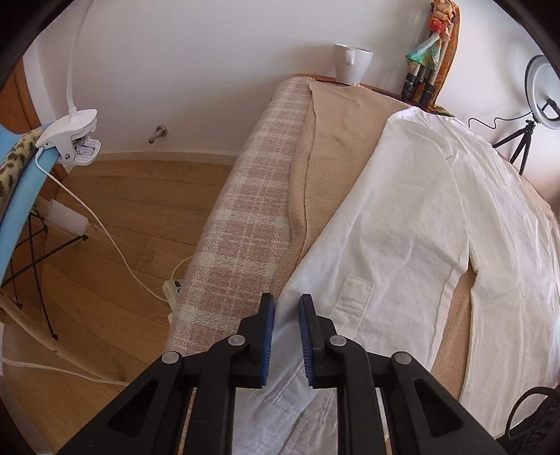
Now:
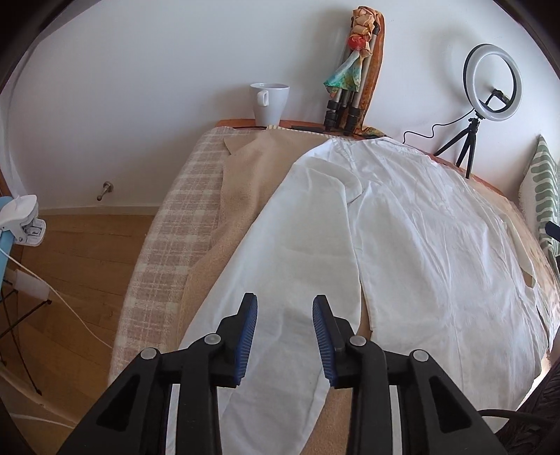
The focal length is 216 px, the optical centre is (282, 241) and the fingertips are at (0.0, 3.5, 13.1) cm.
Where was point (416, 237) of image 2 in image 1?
[495, 205]
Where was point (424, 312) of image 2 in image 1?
[505, 269]
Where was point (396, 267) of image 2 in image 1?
[483, 225]
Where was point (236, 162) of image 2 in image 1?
[327, 110]
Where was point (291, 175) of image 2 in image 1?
[389, 129]
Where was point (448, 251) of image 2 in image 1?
[513, 228]
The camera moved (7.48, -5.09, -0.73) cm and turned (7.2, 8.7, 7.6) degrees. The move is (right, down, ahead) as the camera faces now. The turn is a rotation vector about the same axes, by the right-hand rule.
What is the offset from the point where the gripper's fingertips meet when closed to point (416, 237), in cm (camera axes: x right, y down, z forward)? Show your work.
In image 1: (495, 205)
Lens distortion: too large to triangulate
Depth by eye ≈ 22.2 cm
Right of the camera ≈ 16.0 cm
Down from the camera ≈ -0.6 cm
From the fingertips = (right, down, depth) − fingertips = (16.0, -0.6, 22.2) − (0.0, 3.5, 13.1) = (16.0, -4.1, 9.1) cm
If I closed now, would that point be between the fingertips? no
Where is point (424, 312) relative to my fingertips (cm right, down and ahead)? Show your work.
In image 1: (505, 269)
Lens distortion: too large to triangulate
Depth by eye ≈ 17.0 cm
Right of the camera ≈ 14.0 cm
Down from the camera ≈ 7.0 cm
From the fingertips = (right, down, depth) − fingertips = (14.0, 7.0, 17.0) − (0.0, 3.5, 13.1) = (14.0, 3.5, 3.9) cm
If I closed now, would that point be between the fingertips? no
